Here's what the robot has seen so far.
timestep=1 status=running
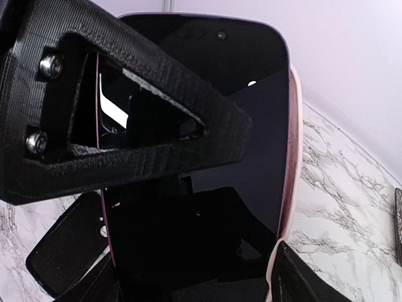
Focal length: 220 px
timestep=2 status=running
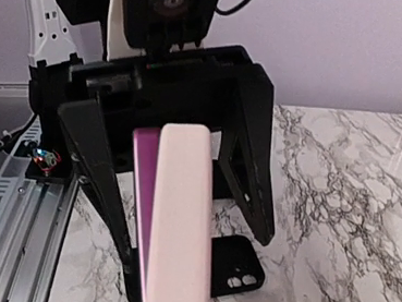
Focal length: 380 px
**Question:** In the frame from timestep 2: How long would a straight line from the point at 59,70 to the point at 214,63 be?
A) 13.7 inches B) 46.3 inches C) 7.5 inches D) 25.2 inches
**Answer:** A)

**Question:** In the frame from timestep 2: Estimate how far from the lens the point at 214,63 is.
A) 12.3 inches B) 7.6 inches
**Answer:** B)

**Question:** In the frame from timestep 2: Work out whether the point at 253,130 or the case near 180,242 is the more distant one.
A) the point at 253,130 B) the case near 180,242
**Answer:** A)

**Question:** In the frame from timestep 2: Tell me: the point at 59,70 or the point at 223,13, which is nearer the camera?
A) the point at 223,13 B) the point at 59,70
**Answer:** B)

